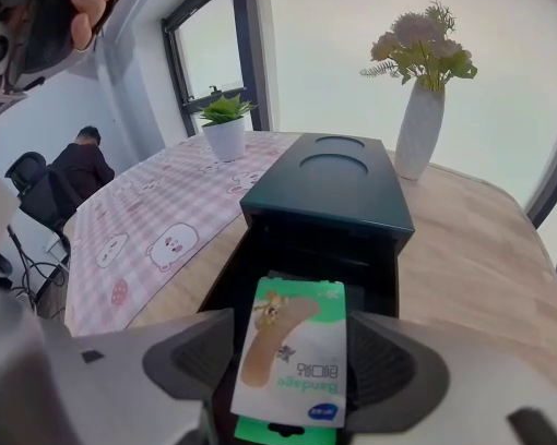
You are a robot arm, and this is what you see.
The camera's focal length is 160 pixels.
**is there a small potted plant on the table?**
yes, in a white pot

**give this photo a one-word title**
bandages

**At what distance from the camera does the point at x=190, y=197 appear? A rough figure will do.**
I'd estimate 31 cm.

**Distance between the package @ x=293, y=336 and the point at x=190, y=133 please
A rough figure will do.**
189 cm

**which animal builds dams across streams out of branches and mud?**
the beaver

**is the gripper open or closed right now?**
it's partly closed, with a dark pad on either side of a small package.

